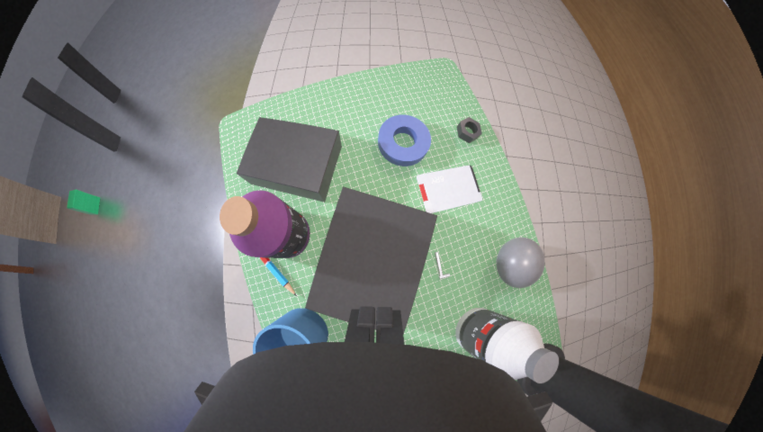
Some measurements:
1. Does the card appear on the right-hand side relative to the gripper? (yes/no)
yes
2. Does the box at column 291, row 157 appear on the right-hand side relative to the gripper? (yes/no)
no
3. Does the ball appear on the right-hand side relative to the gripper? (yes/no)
yes
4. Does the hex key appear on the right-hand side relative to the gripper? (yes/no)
yes
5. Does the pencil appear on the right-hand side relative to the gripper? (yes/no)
no
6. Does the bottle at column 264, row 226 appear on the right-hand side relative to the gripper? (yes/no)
no
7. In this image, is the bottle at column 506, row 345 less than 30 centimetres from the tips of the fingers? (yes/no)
yes
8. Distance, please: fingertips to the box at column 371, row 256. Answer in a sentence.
The box at column 371, row 256 is 15 centimetres away.
